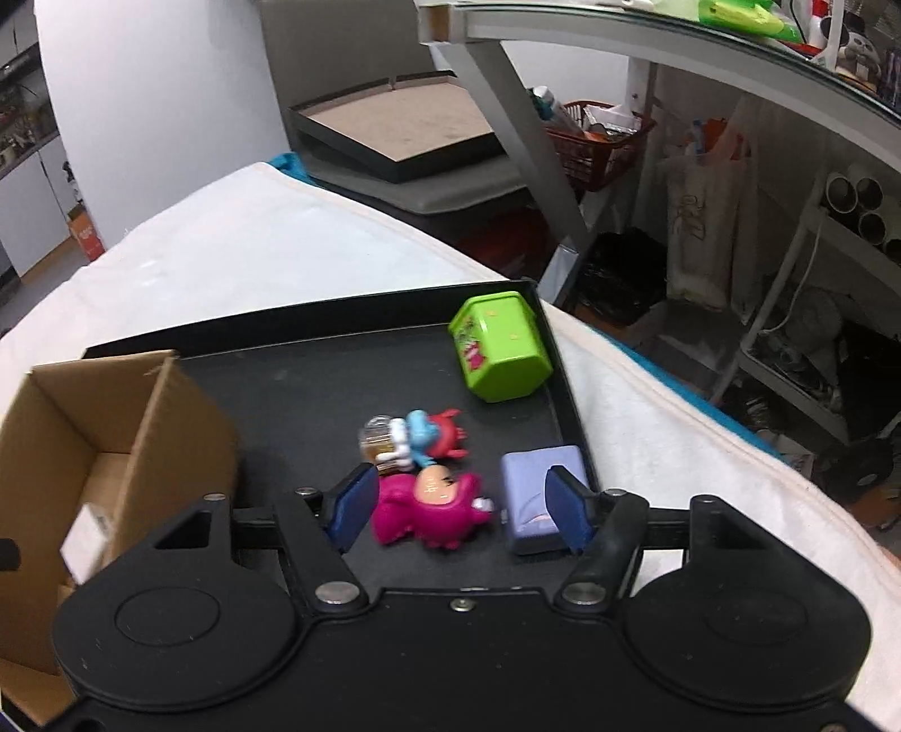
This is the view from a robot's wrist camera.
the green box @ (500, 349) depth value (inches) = 8.9
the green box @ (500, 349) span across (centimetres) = 4.9
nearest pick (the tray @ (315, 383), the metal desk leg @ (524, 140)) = tray
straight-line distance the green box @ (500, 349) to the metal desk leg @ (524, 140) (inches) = 10.9
